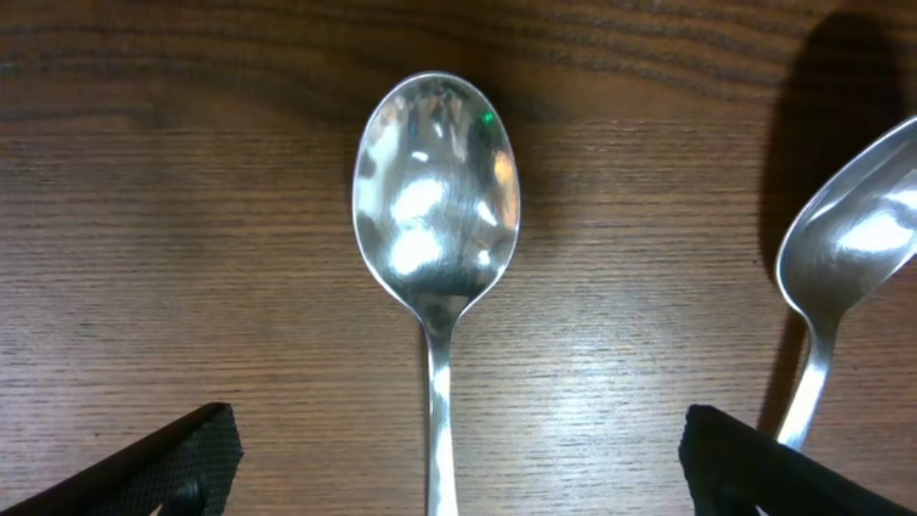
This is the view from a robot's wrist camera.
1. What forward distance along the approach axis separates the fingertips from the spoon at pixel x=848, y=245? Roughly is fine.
About 4 centimetres
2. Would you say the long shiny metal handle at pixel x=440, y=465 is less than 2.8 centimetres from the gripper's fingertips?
No
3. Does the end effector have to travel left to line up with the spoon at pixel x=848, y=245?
No
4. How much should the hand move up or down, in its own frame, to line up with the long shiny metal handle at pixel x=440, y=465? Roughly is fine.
Down by 5 centimetres
